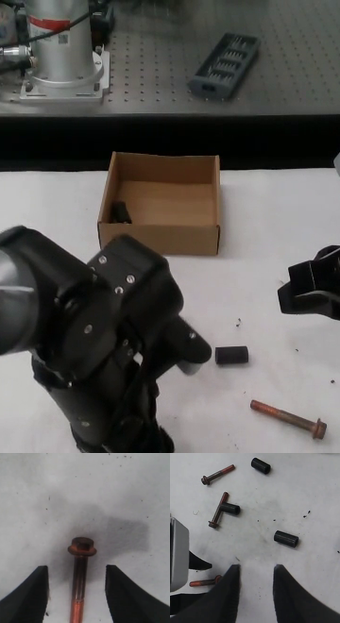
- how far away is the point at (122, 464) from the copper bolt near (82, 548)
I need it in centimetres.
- about 7.6 centimetres
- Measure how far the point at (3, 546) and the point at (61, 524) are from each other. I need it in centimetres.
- about 5.1 centimetres
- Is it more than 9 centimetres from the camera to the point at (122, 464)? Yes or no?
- yes
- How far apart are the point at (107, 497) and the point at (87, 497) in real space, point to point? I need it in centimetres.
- about 1.6 centimetres
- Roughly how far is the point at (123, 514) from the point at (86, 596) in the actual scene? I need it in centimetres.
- about 7.9 centimetres
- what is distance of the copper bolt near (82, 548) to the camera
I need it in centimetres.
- about 13.4 centimetres
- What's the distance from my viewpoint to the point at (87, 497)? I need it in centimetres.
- about 14.4 centimetres
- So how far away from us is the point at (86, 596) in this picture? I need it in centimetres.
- about 15.8 centimetres
